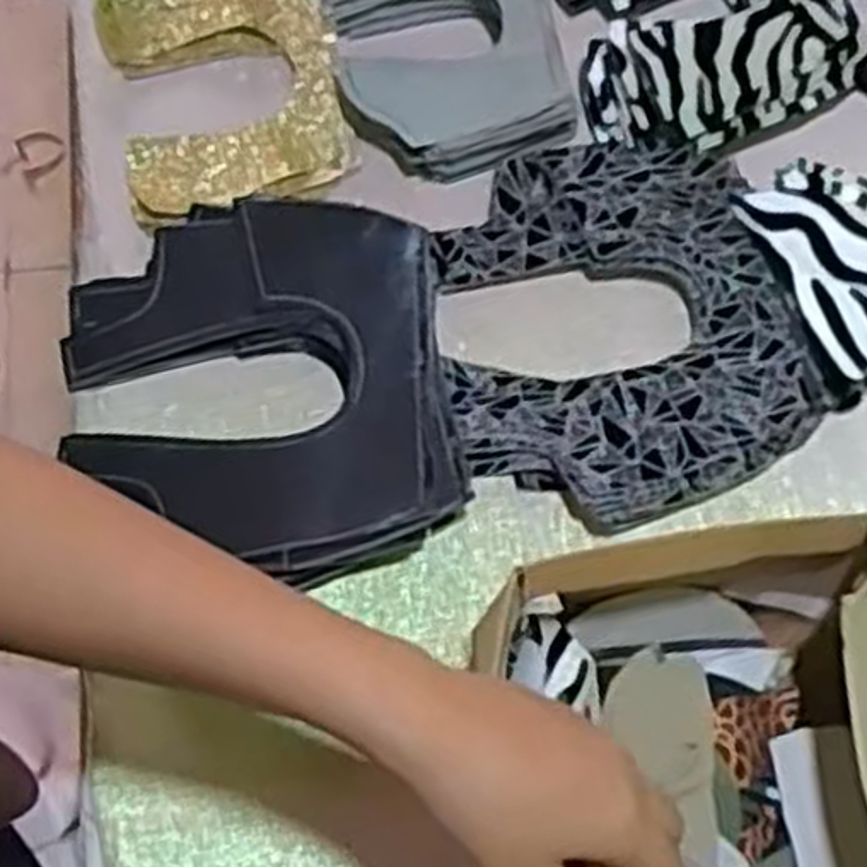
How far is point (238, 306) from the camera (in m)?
0.608
